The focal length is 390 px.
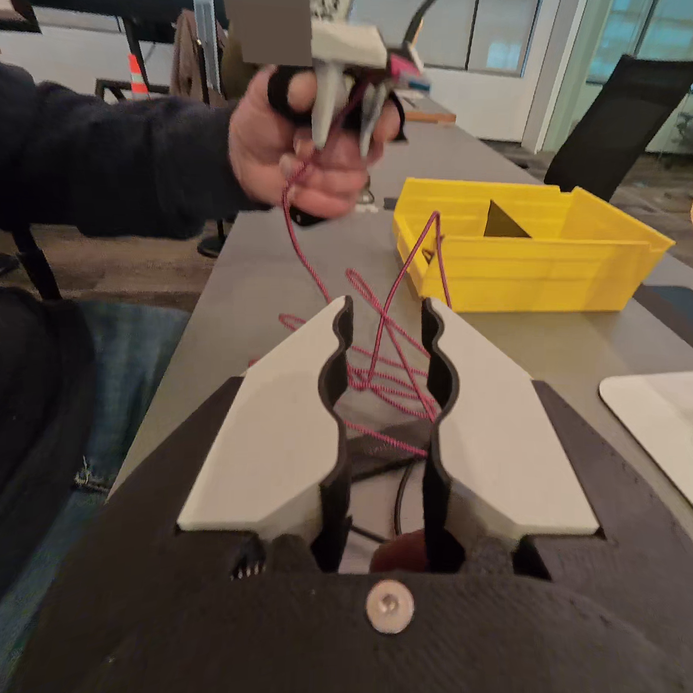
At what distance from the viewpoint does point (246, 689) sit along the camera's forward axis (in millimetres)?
45

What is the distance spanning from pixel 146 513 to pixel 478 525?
56 millimetres

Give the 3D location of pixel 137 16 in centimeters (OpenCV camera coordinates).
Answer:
(-152.3, -244.7, 302.0)

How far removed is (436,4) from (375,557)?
5511 millimetres

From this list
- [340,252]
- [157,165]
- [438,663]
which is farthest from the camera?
[340,252]

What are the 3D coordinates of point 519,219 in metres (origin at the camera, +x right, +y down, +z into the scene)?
(0.276, -0.202, 0.584)

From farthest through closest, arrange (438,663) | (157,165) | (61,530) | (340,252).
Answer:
(340,252), (157,165), (61,530), (438,663)

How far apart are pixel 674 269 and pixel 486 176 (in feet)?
1.89

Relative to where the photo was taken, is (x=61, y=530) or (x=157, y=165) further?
(x=157, y=165)

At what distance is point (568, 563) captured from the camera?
0.06m

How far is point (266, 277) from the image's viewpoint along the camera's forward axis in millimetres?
517

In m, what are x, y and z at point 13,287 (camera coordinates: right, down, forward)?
(-0.306, -0.056, 0.397)

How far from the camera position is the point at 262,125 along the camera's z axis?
0.27 meters

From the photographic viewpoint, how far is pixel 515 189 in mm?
559

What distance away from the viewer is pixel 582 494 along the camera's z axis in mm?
64

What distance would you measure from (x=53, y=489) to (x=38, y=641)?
28.9 centimetres

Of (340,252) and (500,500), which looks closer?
(500,500)

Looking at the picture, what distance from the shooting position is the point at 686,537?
0.187 ft

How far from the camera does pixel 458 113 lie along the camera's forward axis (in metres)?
4.63

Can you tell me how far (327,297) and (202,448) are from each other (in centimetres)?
40.3

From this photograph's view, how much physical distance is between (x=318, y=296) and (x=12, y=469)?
308mm

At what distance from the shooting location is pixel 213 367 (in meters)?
0.38
